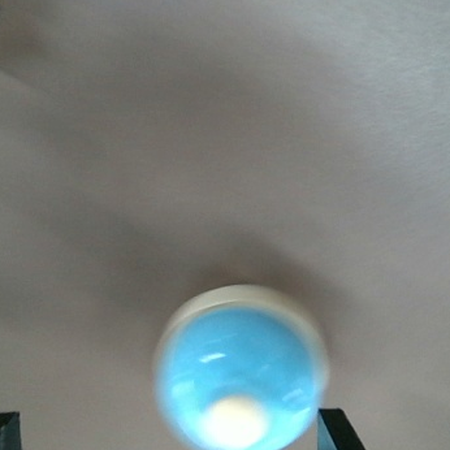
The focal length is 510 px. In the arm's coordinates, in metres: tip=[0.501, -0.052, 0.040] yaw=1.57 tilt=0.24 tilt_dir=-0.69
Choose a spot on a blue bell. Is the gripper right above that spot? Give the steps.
Blue bell: pixel (239, 371)
Spot straight below the gripper: (177, 392)
Gap right in the image ≈ 0.022 m
Gap up in the image ≈ 0.010 m
Image right, in the arm's axes = (cos(yaw), sin(yaw)) = (cos(1.57), sin(1.57)) = (0.001, 1.000)
Image up, in the arm's axes = (-sin(yaw), cos(yaw)) = (-1.000, 0.001)
Move = gap right × image right + gap up × image up = 0.022 × (0.001, 1.000) + 0.010 × (-1.000, 0.001) = (-0.010, 0.022) m
Target = tip + move = (0.501, -0.052) + (-0.010, 0.022) = (0.491, -0.030) m
Distance to move = √((-0.010)² + 0.022²) = 0.024 m
Lined up (within 0.02 m)? 0.024 ≥ 0.02, so no
